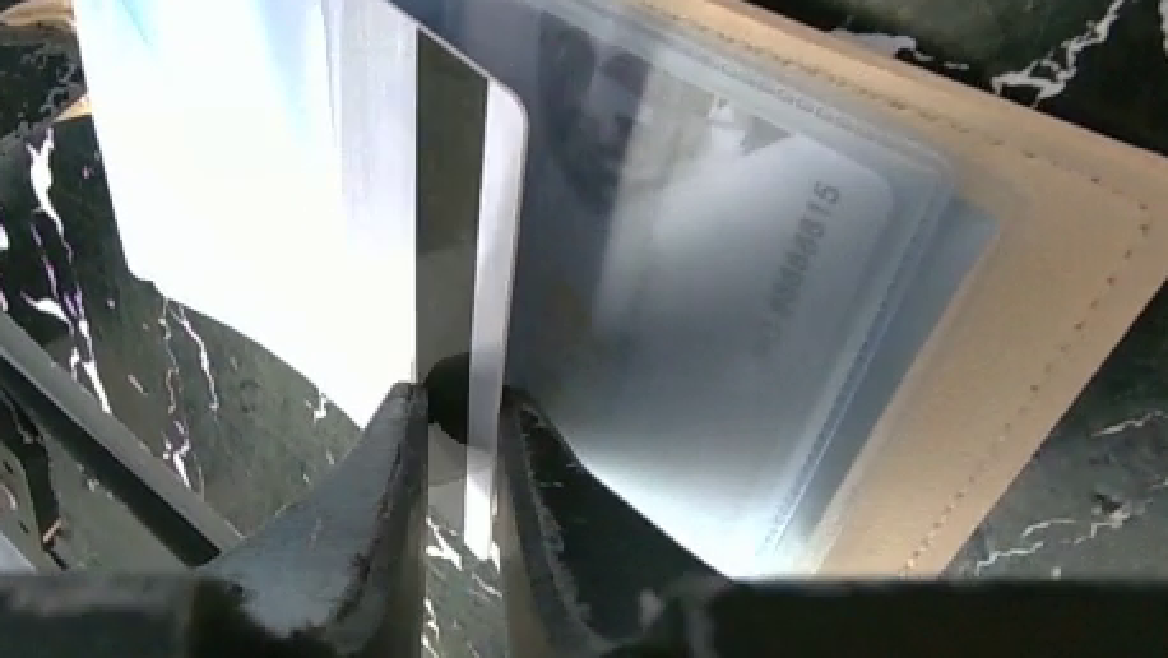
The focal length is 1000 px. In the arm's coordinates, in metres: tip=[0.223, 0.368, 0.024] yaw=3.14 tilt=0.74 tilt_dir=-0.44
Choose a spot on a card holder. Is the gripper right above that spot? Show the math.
Card holder: pixel (1011, 238)
Going straight down, the gripper lands at: (467, 411)
Offset right in the picture: about 0.061 m
Offset up in the picture: about 0.048 m
Picture right, in the arm's axes = (cos(yaw), sin(yaw)) = (cos(3.14), sin(3.14)) = (-1.000, 0.002)
Picture up, in the arm's axes = (-sin(yaw), cos(yaw)) = (-0.002, -1.000)
Move = offset right * picture right + offset up * picture up = 0.061 * (-1.000, 0.002) + 0.048 * (-0.002, -1.000) = (-0.061, -0.048) m
Target = tip + move = (0.223, 0.368) + (-0.061, -0.048) = (0.162, 0.320) m
Length of the move = sqrt((-0.061)^2 + (-0.048)^2) = 0.078 m
Lined up (within 0.02 m)? 0.078 >= 0.02, so no
